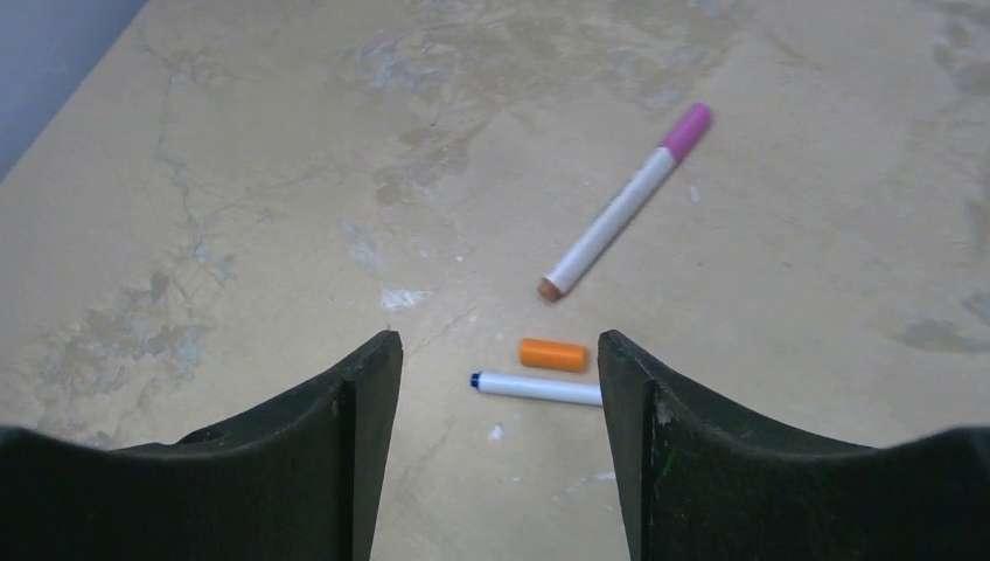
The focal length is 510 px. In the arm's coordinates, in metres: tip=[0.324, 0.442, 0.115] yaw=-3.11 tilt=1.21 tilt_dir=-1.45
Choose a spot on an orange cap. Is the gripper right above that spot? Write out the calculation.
Orange cap: at (551, 355)
Where the gripper would land: (549, 379)
Error right in the image ≈ 0.001 m
Error up in the image ≈ 0.011 m
Image right, in the arm's axes = (cos(yaw), sin(yaw)) = (cos(-3.11), sin(-3.11)) = (-1.000, -0.032)
Image up, in the arm's axes = (-sin(yaw), cos(yaw)) = (0.032, -1.000)
Move = error right × image right + error up × image up = 0.001 × (-1.000, -0.032) + 0.011 × (0.032, -1.000) = (-0.001, -0.011) m
Target = tip + move = (0.324, 0.442) + (-0.001, -0.011) = (0.323, 0.431) m
Distance to move = √((-0.001)² + (-0.011)²) = 0.011 m
Lined up (within 0.02 m)? 0.011 < 0.02, so yes
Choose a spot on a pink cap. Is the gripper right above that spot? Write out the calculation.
Pink cap: at (692, 125)
Where the gripper would land: (549, 379)
Error right in the image ≈ 0.077 m
Error up in the image ≈ 0.121 m
Image right, in the arm's axes = (cos(yaw), sin(yaw)) = (cos(-3.11), sin(-3.11)) = (-1.000, -0.032)
Image up, in the arm's axes = (-sin(yaw), cos(yaw)) = (0.032, -1.000)
Move = error right × image right + error up × image up = 0.077 × (-1.000, -0.032) + 0.121 × (0.032, -1.000) = (-0.073, -0.123) m
Target = tip + move = (0.324, 0.442) + (-0.073, -0.123) = (0.251, 0.319) m
Distance to move = √((-0.073)² + (-0.123)²) = 0.143 m
Lined up (within 0.02 m)? 0.143 ≥ 0.02, so no
